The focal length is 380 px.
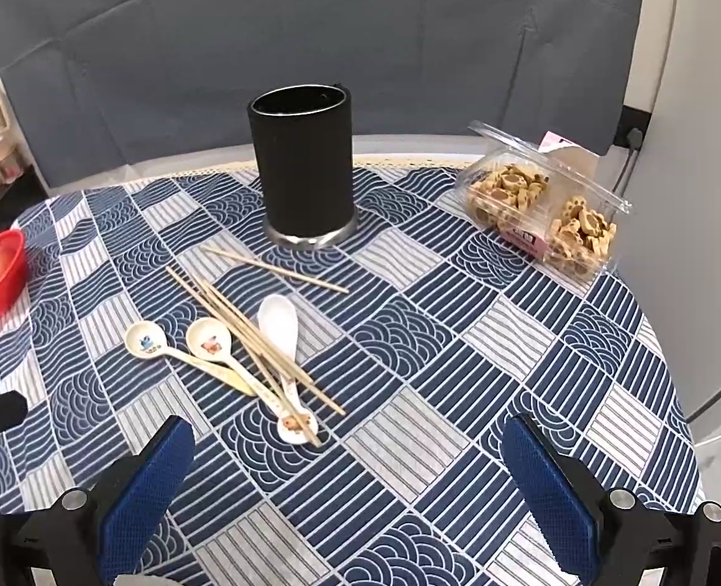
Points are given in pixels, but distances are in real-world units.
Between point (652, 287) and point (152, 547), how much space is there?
2.852ft

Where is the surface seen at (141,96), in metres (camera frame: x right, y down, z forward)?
(-0.364, -0.340, 0.508)

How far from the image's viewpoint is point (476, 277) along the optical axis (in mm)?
397

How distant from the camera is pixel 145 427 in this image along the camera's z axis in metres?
0.283

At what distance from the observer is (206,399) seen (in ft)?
0.996

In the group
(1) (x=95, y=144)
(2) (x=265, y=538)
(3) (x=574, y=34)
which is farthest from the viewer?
(1) (x=95, y=144)

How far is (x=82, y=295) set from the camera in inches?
15.34

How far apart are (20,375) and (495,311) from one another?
0.537 metres

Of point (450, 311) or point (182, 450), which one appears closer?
point (182, 450)

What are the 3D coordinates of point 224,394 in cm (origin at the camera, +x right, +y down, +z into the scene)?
(-11.7, 8.7, 30.7)

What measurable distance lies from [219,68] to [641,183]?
80.4 cm

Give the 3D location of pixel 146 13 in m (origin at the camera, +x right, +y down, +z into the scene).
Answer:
(-0.317, -0.435, 0.398)

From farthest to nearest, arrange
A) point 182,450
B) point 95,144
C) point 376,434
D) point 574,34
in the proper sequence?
point 95,144 > point 574,34 > point 376,434 > point 182,450

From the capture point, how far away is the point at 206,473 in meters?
0.260

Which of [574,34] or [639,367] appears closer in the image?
[639,367]

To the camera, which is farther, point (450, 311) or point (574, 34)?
point (574, 34)

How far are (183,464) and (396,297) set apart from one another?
0.296m

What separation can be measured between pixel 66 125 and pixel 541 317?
0.829m

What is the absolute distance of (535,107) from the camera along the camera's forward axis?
1.816ft

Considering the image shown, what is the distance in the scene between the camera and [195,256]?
1.398ft

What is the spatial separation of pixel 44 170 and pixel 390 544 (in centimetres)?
89.0

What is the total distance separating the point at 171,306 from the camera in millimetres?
375

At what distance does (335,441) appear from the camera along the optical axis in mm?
282
